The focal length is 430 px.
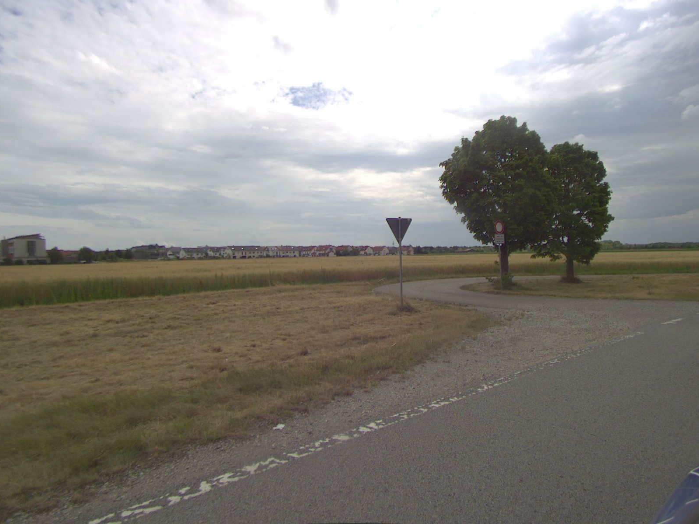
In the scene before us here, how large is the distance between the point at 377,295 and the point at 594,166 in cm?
1758

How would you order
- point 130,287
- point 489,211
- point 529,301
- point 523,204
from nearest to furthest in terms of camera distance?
point 529,301 < point 130,287 < point 489,211 < point 523,204

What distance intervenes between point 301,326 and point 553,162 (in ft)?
68.0

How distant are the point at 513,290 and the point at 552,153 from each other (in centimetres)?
1048

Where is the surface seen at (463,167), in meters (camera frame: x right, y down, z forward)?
(5.41, -4.33, 20.45)

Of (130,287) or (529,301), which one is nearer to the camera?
(529,301)

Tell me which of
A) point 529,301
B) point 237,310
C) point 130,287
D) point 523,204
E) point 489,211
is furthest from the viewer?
point 523,204

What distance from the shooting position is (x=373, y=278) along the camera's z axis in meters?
27.9

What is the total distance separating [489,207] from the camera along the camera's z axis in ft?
75.7

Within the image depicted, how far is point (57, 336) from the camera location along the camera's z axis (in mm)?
9256

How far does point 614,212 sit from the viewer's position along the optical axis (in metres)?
25.9

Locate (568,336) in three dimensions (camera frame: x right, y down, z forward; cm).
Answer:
(430, 140, 847)

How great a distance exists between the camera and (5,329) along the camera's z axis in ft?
32.7

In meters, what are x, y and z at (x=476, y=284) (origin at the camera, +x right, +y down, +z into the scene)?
(7.06, 1.18, 24.05)

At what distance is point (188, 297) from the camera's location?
17.4 m

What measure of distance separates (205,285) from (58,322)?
10394 mm

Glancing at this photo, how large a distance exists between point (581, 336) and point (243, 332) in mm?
6870

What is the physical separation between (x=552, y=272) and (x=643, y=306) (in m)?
21.9

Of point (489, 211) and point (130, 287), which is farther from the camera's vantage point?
point (489, 211)

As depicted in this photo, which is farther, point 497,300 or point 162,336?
point 497,300

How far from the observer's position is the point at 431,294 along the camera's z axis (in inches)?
713

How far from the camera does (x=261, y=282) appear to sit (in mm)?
23232

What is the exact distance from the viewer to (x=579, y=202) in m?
24.0
